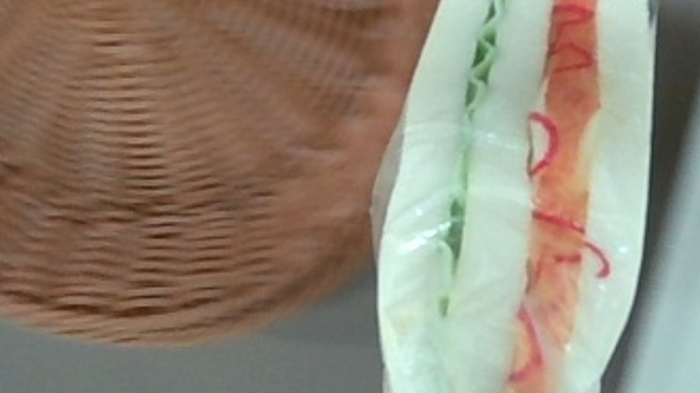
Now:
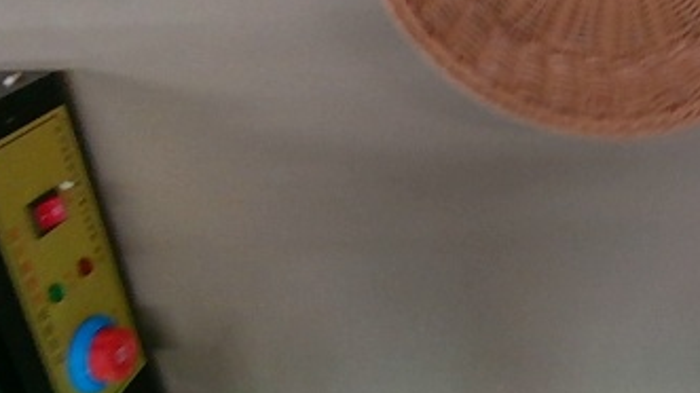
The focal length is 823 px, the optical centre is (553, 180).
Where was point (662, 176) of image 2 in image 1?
[185, 384]
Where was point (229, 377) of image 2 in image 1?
out of view
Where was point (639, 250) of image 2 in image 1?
out of view
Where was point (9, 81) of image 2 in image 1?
out of view
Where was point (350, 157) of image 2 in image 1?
out of view
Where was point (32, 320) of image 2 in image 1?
out of view
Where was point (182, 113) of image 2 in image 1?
out of view
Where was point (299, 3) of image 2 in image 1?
out of view
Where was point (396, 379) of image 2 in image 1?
out of view
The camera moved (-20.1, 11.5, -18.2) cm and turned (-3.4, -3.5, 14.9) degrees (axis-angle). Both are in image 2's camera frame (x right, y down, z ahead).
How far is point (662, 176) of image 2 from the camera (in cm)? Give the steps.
Same point in image 1: (185, 384)
Lens distortion: small
Corrected for the turn = (185, 384) rotated by (3.4, 3.5, -14.9) degrees = (304, 407)
Shift in x = 304 - 662 = -358 px
Pixels from centre = 304 - 553 = -249 px
Depth = (focal length × move right - pixels from centre × move ahead) / shift = (823 × (-20.1) - (-249) × (-18.2)) / (-358) = (-16542.3 - 4531.8) / (-358) = -21074.1 / (-358) = 58.9 cm
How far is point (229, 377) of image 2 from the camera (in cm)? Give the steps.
Same point in image 1: out of view, so can't triangulate
Depth ≈ 69.9 cm
